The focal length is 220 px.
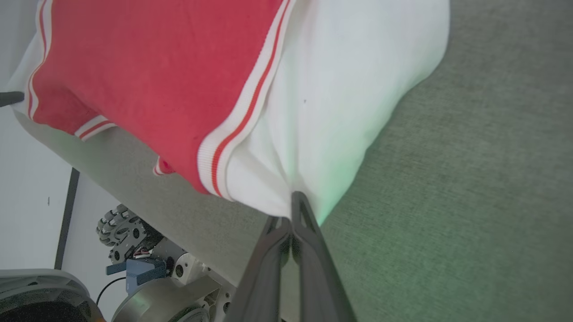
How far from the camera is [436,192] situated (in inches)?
4.75

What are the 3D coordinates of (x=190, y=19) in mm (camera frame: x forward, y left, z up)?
(165, 72, 107)

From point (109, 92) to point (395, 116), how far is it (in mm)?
240

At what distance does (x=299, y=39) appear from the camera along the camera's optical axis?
12.8cm

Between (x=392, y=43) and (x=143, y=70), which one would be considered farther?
(x=143, y=70)

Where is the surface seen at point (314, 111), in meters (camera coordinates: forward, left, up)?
(0.120, -0.016, 0.026)

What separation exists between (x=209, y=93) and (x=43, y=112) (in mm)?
244

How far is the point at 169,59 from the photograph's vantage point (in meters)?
0.17

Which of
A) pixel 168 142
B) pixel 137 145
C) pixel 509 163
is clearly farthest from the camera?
pixel 137 145

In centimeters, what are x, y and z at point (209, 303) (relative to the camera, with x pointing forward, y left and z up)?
(39.8, 13.9, -26.4)

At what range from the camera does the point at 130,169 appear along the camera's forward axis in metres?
0.25

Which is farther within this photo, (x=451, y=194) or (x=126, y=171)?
(x=126, y=171)

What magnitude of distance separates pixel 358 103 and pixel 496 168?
0.08m

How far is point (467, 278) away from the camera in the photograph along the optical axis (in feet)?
0.38

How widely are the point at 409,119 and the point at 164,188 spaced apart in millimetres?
223

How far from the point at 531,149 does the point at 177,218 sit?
26.4cm

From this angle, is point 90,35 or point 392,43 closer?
point 392,43

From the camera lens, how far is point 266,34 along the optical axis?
0.14 metres

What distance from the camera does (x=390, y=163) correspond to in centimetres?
13.0

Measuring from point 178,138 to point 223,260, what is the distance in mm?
111

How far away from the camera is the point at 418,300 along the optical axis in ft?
0.42

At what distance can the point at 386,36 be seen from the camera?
112mm

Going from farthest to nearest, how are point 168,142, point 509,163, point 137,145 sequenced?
point 137,145
point 168,142
point 509,163
